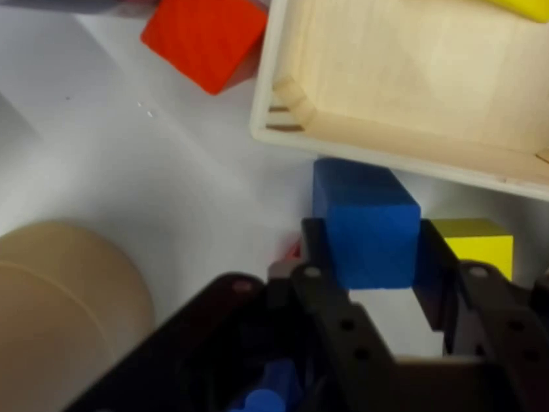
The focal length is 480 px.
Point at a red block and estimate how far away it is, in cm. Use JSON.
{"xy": [206, 25], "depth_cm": 13.7}
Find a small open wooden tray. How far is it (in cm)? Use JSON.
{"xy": [444, 171], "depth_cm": 14.4}
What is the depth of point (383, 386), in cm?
7.9
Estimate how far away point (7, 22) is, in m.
0.197
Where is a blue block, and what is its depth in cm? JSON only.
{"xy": [373, 255], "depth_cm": 15.3}
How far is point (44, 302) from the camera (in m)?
0.175
